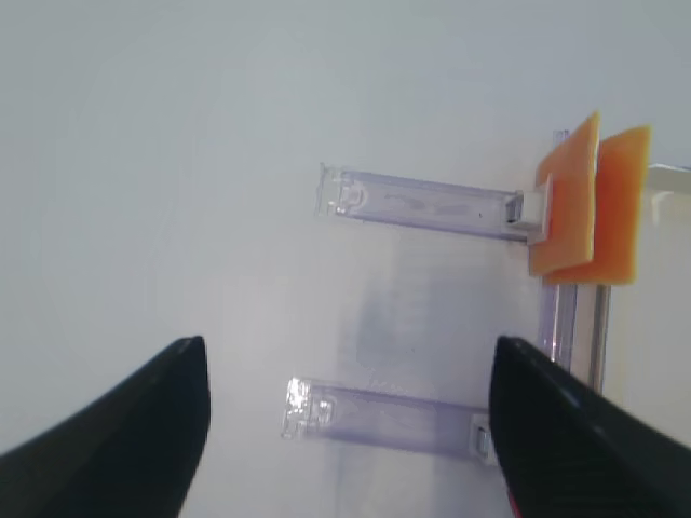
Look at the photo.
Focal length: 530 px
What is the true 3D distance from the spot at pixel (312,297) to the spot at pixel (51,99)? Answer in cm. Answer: ~24.4 centimeters
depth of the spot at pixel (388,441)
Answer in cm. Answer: ~36.0 centimeters
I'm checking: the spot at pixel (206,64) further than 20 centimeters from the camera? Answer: yes
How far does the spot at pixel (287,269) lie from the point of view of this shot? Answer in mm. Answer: ~375 millimeters
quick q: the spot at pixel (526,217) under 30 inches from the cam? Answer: yes
